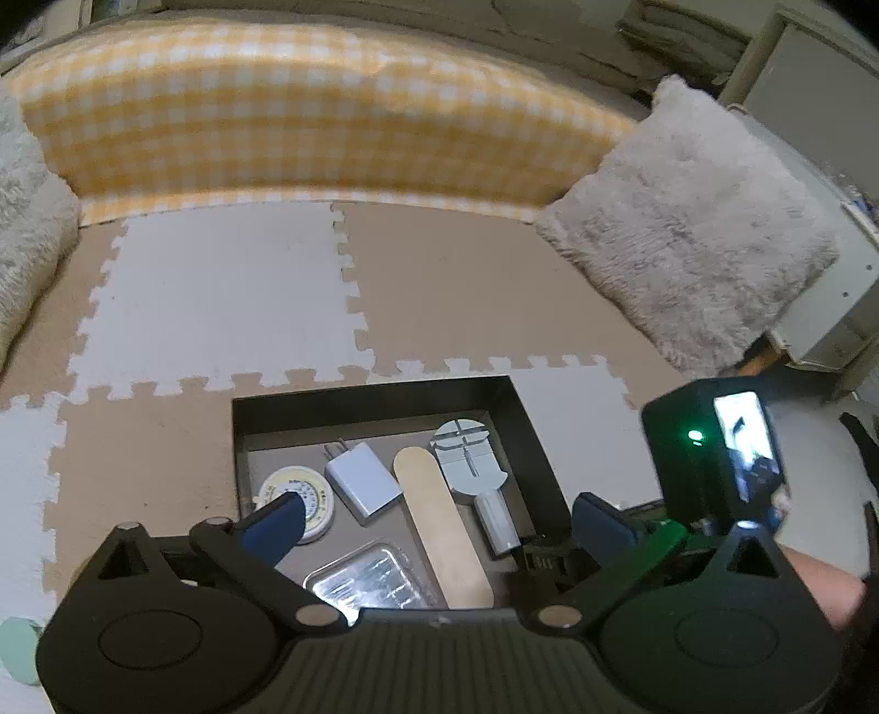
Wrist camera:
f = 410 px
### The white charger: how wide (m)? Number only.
0.038

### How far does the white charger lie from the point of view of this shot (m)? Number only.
0.264

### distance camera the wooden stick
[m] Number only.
0.275

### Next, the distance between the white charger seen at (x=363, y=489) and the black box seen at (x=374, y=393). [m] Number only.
0.064

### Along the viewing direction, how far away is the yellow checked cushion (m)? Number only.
0.362

